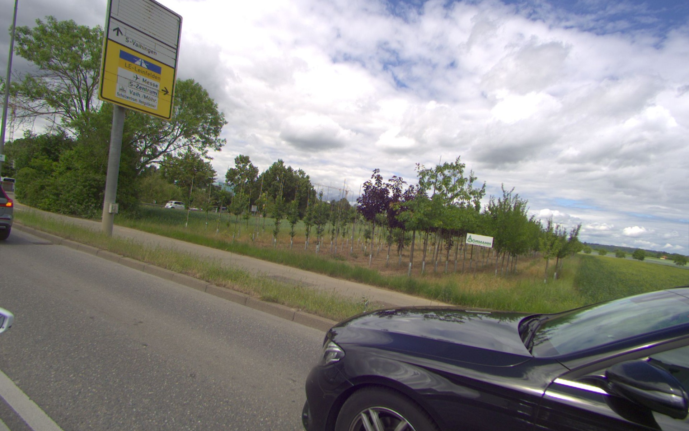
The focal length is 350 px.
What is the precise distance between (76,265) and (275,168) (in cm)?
5983

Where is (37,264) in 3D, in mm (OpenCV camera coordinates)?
(-5878, 722, 6754)

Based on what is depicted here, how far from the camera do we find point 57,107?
2436 cm

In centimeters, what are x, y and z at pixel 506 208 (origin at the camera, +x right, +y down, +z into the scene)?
(883, -91, 1947)

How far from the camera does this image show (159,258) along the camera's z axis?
7879mm

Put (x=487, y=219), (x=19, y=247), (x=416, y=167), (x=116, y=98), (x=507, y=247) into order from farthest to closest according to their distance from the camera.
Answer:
(x=487, y=219)
(x=507, y=247)
(x=416, y=167)
(x=116, y=98)
(x=19, y=247)

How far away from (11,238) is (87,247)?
1.59 meters

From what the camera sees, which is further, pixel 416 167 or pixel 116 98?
pixel 416 167

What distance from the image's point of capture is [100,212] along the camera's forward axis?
23.8 meters

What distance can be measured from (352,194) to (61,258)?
2490 cm

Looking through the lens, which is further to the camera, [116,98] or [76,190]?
[76,190]

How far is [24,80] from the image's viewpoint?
68.3ft

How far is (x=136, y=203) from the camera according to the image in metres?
28.0

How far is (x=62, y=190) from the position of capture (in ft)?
78.0

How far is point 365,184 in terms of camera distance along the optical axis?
1824 cm

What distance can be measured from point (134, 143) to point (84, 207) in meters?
5.58

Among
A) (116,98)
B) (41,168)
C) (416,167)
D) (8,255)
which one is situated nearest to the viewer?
(8,255)

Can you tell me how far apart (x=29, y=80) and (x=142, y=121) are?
6148 mm

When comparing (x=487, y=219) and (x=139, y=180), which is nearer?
(x=487, y=219)

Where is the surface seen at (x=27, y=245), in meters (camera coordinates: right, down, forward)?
(-7.78, 0.48, 8.65)

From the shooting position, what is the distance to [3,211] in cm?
803

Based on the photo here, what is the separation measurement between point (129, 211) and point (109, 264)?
74.8 feet

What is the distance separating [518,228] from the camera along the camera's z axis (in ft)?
67.0
